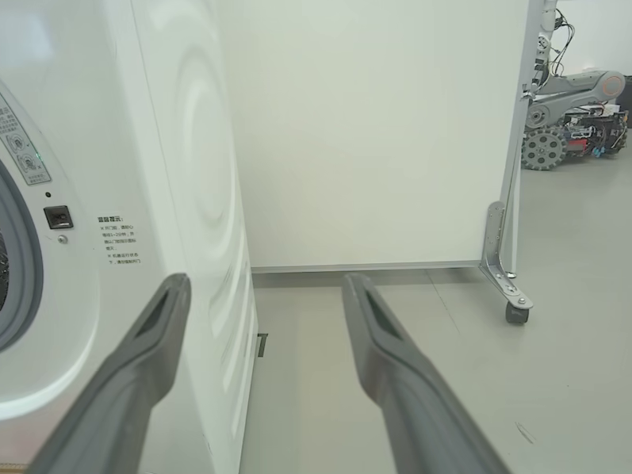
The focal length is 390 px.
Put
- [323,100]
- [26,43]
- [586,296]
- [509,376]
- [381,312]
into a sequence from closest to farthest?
[381,312] < [26,43] < [509,376] < [323,100] < [586,296]

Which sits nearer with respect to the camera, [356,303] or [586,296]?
[356,303]

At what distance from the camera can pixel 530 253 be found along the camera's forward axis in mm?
1281

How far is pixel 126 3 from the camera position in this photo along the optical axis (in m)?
0.286

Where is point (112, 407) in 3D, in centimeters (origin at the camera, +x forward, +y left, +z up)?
(6.0, 3.5, -2.9)

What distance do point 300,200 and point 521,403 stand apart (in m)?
0.620

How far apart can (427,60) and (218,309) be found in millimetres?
694

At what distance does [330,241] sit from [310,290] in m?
0.167

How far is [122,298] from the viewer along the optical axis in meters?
0.329

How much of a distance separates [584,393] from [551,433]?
13.0 centimetres

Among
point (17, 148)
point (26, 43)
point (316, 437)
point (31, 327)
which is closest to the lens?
point (26, 43)

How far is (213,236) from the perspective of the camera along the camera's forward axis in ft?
1.658

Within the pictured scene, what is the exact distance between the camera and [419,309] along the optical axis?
1.014m

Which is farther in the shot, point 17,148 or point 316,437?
point 316,437

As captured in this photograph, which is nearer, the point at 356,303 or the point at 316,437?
the point at 356,303

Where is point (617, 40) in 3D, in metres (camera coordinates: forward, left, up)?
(2.929, -1.933, 1.270)

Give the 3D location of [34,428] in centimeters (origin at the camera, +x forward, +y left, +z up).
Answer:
(38.8, 33.3, -22.6)

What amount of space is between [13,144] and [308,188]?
0.719 metres

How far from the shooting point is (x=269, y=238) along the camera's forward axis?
101.5 cm

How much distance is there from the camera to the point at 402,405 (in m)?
0.074

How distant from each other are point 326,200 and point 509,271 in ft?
1.758

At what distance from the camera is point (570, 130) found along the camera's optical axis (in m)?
2.303

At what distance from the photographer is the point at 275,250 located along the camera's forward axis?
102.8cm
